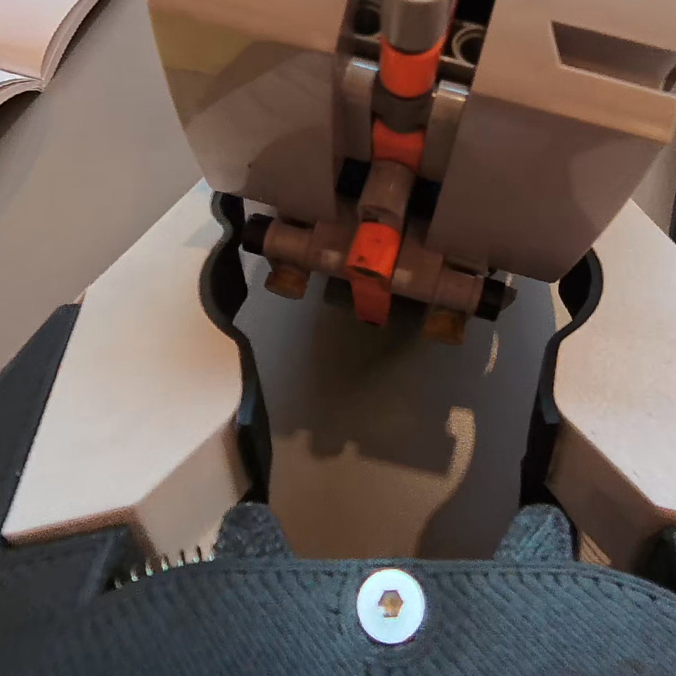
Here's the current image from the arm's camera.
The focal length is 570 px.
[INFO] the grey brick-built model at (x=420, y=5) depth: 5.3 cm.
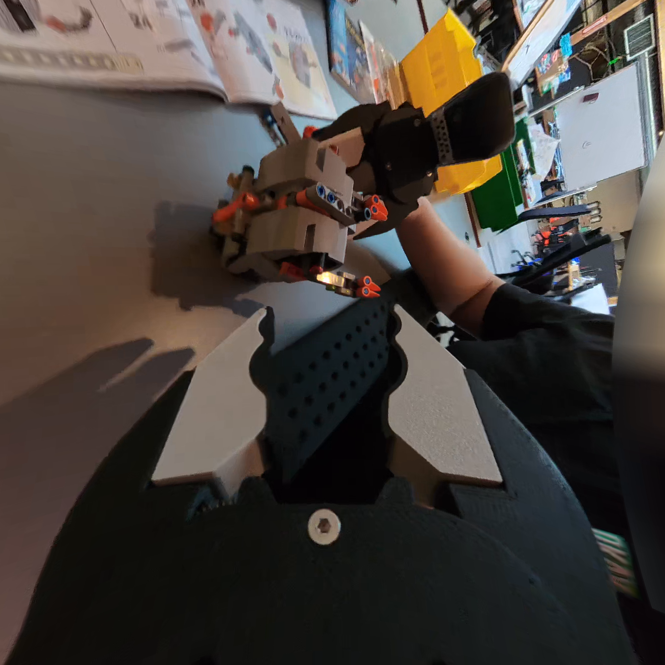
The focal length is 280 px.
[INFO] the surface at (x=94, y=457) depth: 16.4 cm.
